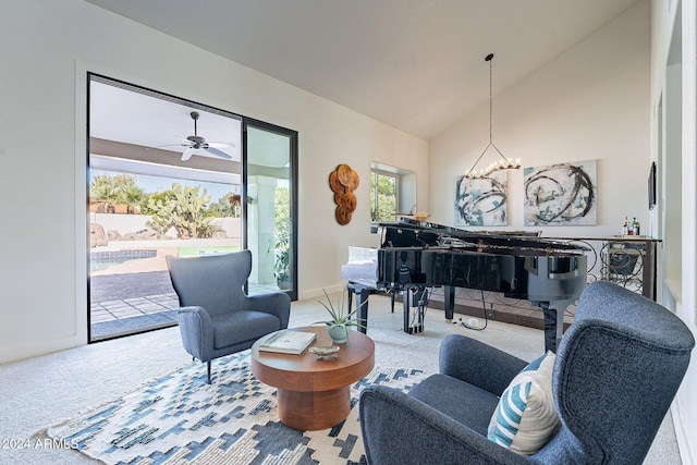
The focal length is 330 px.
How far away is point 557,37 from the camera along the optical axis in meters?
5.71

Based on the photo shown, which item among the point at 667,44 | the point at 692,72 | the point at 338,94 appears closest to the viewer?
the point at 692,72

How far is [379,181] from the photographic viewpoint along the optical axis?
7.25m

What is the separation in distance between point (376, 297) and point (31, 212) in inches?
159

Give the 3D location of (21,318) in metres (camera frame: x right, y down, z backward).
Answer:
(-2.73, 0.72, -2.78)

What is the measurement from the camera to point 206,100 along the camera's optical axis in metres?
3.93

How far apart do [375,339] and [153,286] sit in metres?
4.50

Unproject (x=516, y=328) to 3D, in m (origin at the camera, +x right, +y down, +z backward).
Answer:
(1.84, 1.05, -3.64)

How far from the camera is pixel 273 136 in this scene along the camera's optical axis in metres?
4.82

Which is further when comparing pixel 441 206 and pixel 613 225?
pixel 441 206

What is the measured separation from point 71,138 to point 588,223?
7.41 m

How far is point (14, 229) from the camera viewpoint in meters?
2.75

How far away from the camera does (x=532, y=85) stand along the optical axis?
6562 mm

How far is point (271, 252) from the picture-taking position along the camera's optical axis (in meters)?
4.93

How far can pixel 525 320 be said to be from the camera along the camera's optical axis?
3.71 m

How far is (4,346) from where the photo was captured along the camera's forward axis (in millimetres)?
2691

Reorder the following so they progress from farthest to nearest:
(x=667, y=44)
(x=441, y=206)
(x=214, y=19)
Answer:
(x=441, y=206)
(x=214, y=19)
(x=667, y=44)

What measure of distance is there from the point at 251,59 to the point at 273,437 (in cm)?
415

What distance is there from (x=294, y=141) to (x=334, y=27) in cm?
159

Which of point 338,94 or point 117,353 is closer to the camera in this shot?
point 117,353

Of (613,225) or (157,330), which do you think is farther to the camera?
(613,225)

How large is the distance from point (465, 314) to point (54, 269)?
4.29 m

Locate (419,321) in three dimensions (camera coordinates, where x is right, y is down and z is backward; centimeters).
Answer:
(75, 94, -349)
